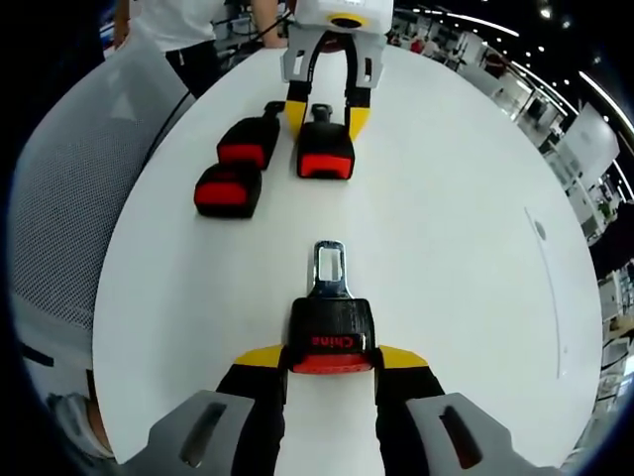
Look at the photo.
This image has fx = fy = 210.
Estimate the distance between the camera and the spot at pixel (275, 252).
6.2 inches
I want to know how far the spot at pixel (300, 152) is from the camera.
6.8 inches
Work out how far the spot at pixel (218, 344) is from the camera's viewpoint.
4.8 inches
